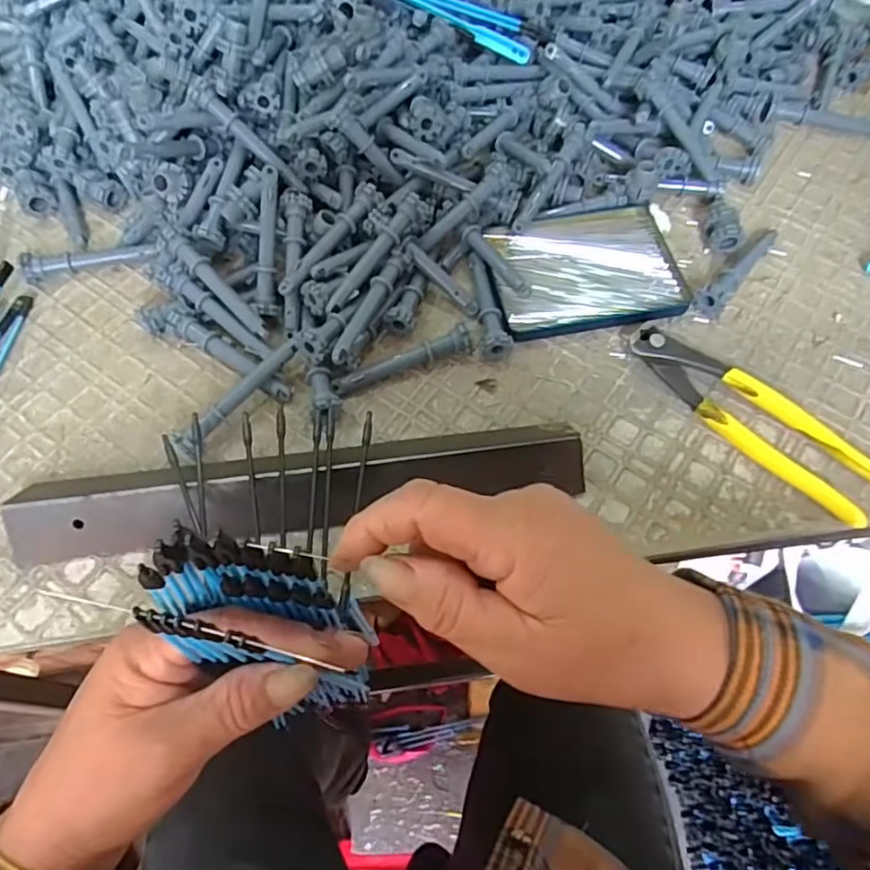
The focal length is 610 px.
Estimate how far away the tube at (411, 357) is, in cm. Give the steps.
Endpoints: (338, 395), (471, 335)
Actual size ≈ 9.3 cm
Apparent size = sqrt((471 - 338)^2 + (395 - 335)^2) = 146 px
Depth = focal length * actual size / apparent size = 610 * 9.3 / 146 = 38.9 cm
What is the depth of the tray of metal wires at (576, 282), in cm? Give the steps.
Endpoints: (492, 288), (673, 257)
Actual size ≈ 12.9 cm
Apparent size = sqrt((673 - 492)^2 + (288 - 257)^2) = 184 px
Depth = focal length * actual size / apparent size = 610 * 12.9 / 184 = 42.8 cm
